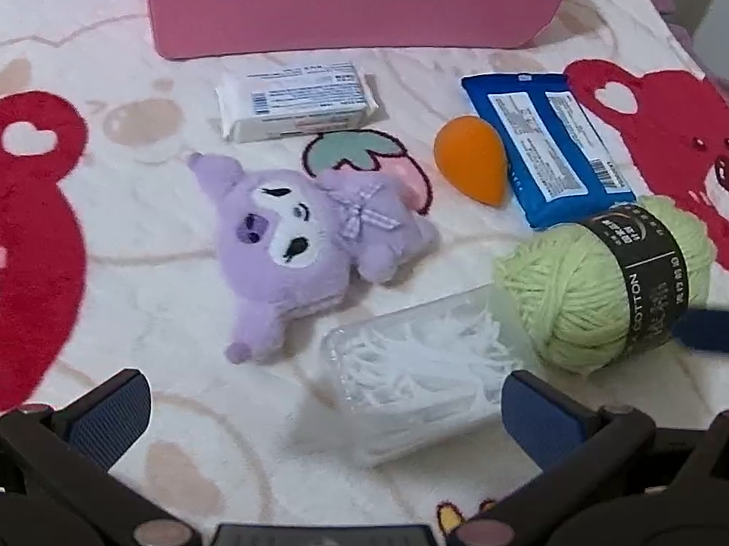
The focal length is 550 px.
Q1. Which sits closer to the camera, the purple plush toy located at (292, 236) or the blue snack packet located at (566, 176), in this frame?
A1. the purple plush toy

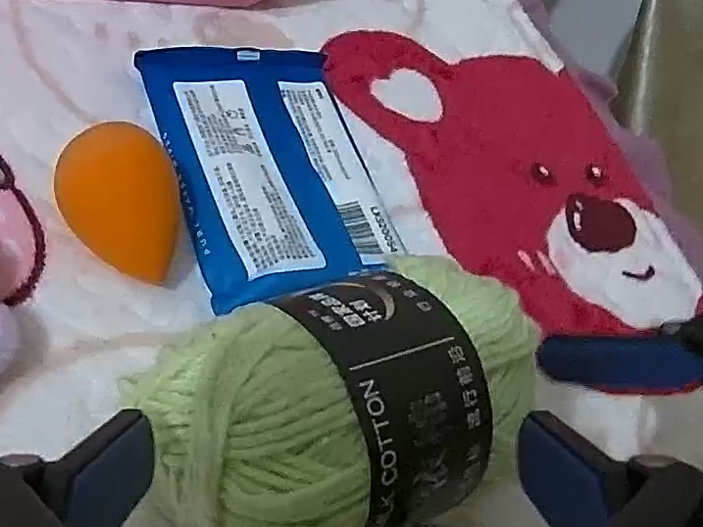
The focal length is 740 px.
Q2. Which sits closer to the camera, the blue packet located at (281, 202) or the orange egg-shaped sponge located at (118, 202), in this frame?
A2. the orange egg-shaped sponge

